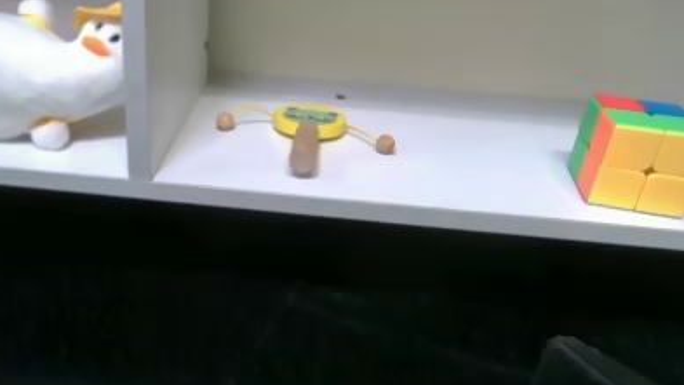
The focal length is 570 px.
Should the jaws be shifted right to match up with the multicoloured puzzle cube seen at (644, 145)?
Yes.
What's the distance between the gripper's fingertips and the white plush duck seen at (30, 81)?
0.267 m in a straight line.
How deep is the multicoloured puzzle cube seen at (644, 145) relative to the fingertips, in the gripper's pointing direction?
0.186 m from the fingertips.
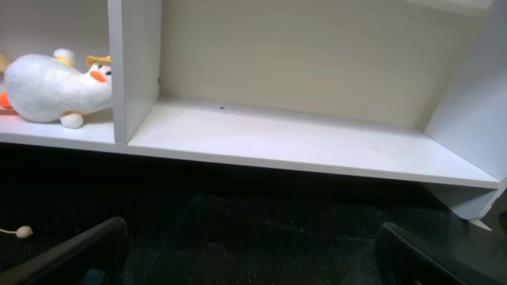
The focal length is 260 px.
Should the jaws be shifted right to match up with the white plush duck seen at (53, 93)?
No.
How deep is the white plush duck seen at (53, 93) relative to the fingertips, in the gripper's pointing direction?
0.193 m from the fingertips.
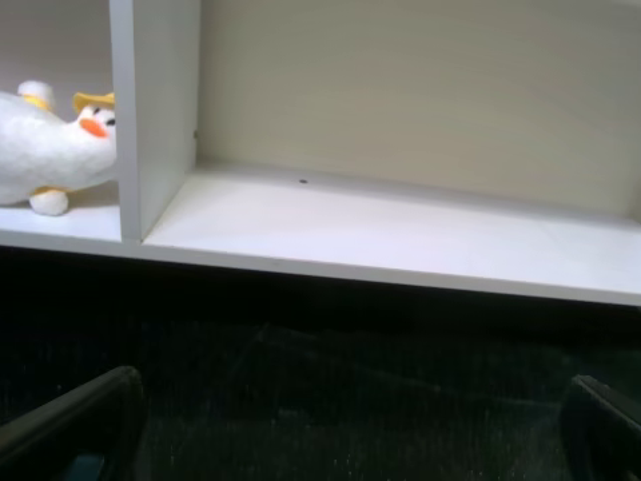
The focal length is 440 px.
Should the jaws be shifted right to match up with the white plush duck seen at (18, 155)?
No.
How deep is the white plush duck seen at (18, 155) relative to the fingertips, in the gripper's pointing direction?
0.193 m from the fingertips.
